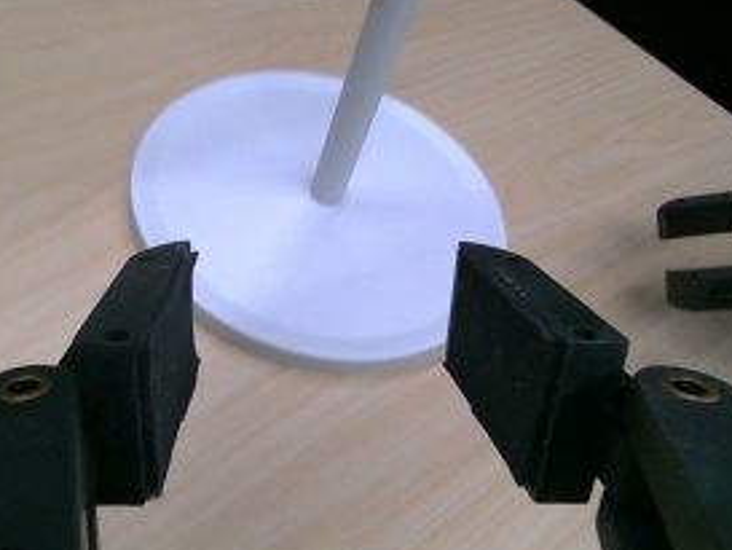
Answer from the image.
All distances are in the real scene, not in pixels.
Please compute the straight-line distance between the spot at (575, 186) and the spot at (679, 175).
9.8 cm
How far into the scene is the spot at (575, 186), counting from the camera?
41.1 cm
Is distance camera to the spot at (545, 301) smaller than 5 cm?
nope
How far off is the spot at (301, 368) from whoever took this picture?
26.5 cm
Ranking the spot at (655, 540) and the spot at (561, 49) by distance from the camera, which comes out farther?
the spot at (561, 49)
